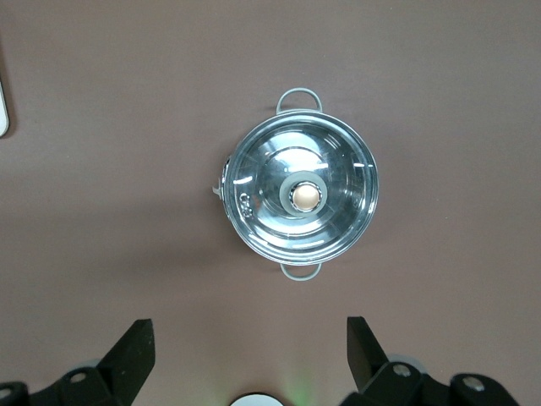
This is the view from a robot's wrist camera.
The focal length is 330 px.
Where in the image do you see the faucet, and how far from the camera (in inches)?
I don't see a faucet.

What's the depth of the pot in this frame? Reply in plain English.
17.4 inches, roughly.

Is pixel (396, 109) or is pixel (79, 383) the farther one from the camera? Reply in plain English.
That's pixel (396, 109).

